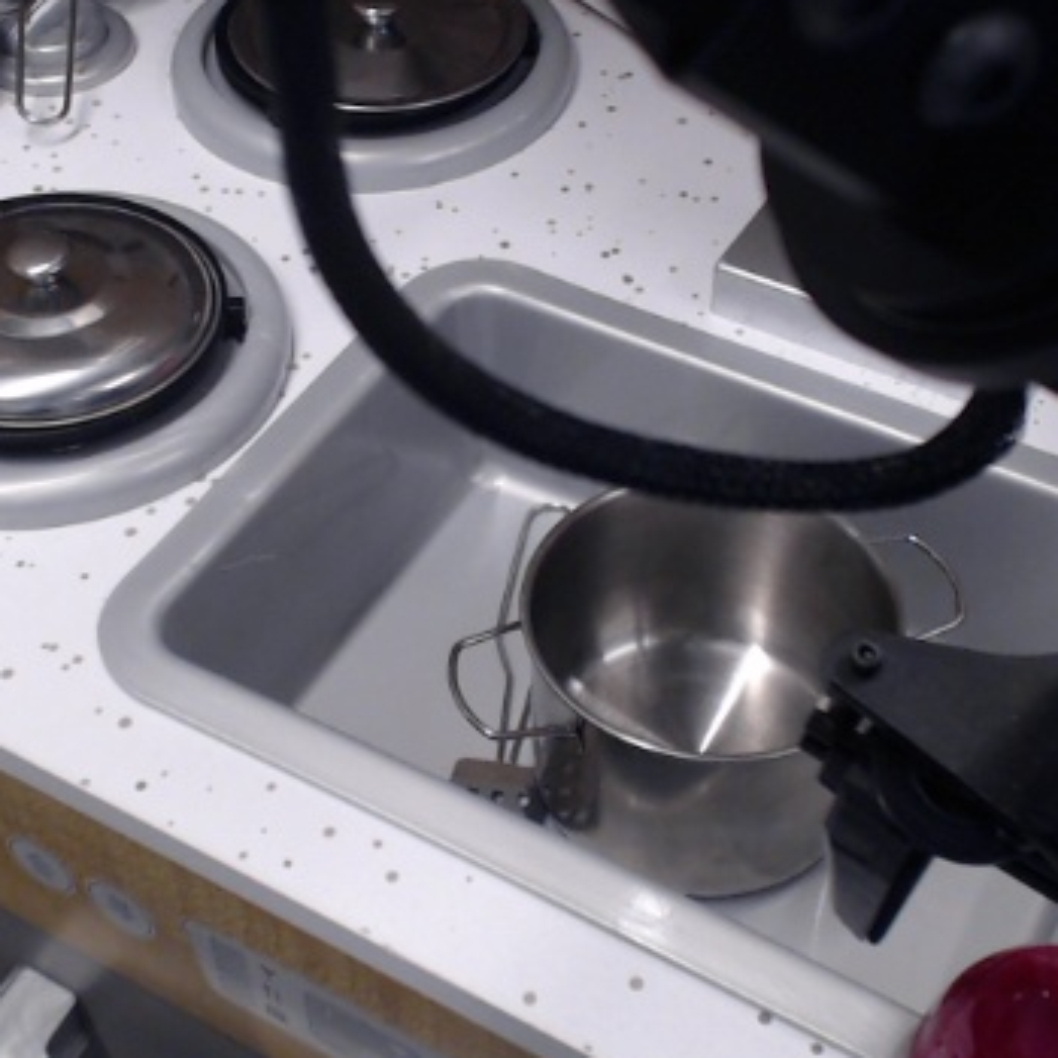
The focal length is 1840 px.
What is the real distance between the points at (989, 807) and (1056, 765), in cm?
2.1
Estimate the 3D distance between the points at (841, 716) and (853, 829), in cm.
1.9
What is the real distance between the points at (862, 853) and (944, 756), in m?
0.031
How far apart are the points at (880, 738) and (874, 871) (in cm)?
2.6
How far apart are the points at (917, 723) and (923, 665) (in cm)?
1.1
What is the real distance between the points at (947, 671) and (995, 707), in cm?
0.9
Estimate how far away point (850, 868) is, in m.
0.317
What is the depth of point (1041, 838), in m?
0.281
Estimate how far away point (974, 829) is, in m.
0.303
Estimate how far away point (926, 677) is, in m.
0.297
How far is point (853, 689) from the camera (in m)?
0.295
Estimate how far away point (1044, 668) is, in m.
0.299
